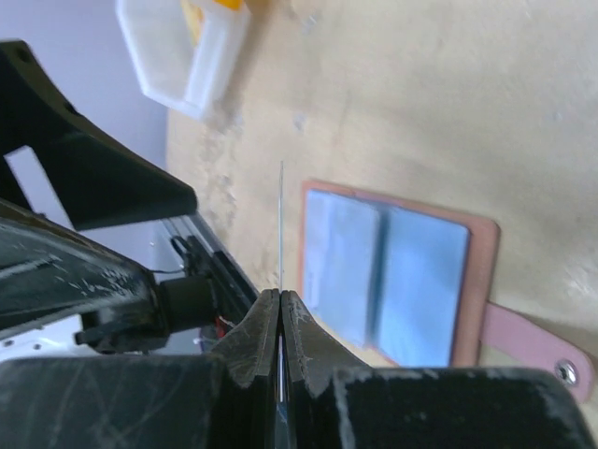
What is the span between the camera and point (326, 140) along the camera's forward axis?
0.972 feet

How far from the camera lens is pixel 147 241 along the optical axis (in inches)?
28.96

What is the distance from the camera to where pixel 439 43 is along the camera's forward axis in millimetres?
212

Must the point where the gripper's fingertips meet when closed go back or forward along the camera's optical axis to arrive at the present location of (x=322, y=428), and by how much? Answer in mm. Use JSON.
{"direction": "back", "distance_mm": 108}

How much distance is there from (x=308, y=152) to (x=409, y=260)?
0.125 m

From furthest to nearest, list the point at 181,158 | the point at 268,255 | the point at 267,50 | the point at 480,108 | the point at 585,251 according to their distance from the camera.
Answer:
the point at 181,158, the point at 268,255, the point at 267,50, the point at 480,108, the point at 585,251

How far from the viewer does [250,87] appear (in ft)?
1.251

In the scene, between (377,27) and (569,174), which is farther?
(377,27)

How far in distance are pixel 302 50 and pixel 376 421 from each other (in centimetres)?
31.6

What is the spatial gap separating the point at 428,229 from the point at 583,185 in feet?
0.248

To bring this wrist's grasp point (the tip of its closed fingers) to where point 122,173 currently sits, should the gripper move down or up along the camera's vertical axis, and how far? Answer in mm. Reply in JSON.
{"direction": "up", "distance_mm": 54}

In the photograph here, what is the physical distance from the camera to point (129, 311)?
397 millimetres

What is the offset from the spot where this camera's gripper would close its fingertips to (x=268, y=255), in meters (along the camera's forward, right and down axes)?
(0.240, -0.023, 0.002)

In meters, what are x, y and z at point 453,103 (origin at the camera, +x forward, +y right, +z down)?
(0.209, 0.079, -0.062)

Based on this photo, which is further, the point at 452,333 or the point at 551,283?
the point at 452,333

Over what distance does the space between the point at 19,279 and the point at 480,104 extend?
21.2 cm

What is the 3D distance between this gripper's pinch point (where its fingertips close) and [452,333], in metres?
0.114

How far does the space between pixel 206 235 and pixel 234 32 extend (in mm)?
252

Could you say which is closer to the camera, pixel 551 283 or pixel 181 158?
pixel 551 283

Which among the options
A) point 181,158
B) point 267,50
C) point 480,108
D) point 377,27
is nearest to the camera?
point 480,108

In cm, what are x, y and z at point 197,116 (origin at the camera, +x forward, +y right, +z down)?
(40.8, -10.3, -10.9)

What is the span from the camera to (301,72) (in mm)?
314

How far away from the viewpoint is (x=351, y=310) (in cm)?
27.6

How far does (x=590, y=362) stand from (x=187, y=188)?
198 mm

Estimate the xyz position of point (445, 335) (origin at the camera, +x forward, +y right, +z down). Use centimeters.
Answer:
(21.8, 7.8, 5.9)

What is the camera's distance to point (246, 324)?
0.340ft

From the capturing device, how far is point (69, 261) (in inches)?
5.55
